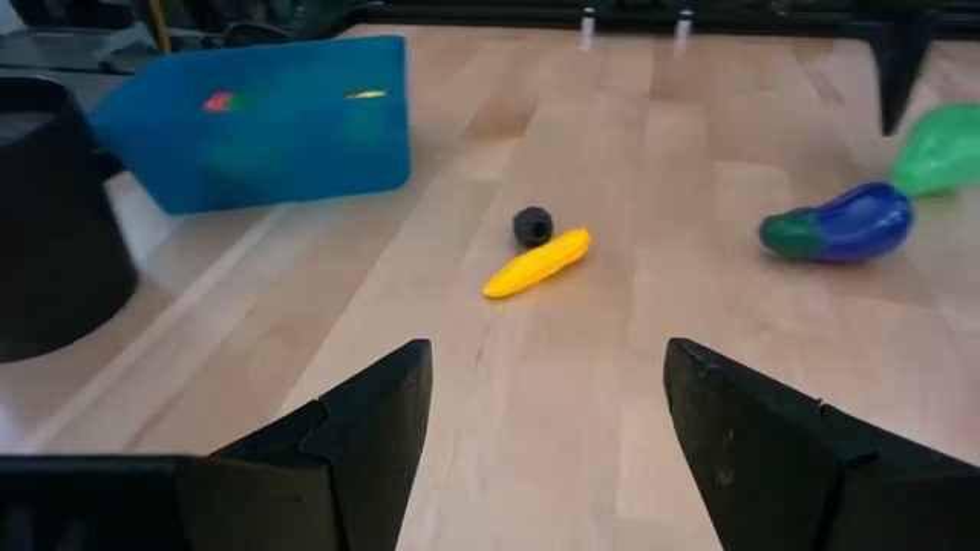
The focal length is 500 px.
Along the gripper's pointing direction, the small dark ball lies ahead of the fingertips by 165 mm.
